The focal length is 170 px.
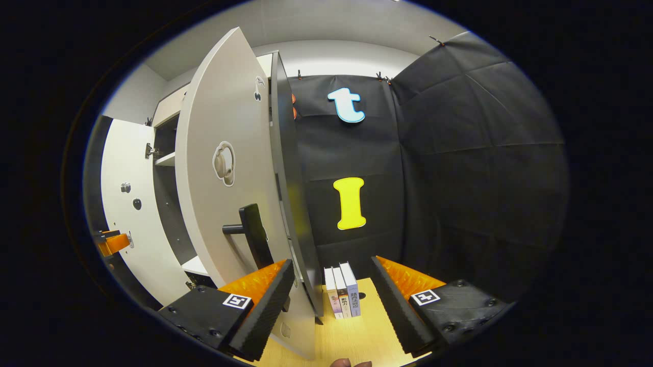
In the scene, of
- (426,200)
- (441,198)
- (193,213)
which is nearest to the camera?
(193,213)

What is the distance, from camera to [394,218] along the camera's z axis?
2.856 feet

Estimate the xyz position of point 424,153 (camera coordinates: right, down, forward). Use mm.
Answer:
(475, -187, 677)

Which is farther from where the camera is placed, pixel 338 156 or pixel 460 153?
pixel 338 156

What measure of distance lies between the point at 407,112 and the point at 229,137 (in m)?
0.897

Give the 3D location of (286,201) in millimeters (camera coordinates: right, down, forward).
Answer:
(-81, 31, 323)

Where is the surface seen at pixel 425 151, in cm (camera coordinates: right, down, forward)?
(47.6, -19.9, 66.6)

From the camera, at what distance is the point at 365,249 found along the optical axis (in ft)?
2.803

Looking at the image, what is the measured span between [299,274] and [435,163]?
0.723 meters

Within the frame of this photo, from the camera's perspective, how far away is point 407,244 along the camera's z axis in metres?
0.849

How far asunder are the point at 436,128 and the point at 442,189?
313 mm

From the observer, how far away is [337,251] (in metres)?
0.830

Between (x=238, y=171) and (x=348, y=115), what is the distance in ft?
2.593

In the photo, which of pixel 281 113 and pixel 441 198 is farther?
pixel 441 198

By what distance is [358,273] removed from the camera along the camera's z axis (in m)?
0.853

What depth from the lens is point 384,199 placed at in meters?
0.857

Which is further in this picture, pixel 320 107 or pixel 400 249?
pixel 400 249

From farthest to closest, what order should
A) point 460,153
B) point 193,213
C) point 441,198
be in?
point 441,198, point 460,153, point 193,213

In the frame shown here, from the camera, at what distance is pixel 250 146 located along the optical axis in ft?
0.690

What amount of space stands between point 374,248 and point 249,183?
87.2cm

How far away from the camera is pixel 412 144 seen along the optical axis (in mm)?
747

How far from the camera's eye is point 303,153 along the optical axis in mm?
784

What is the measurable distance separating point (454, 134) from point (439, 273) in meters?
0.751
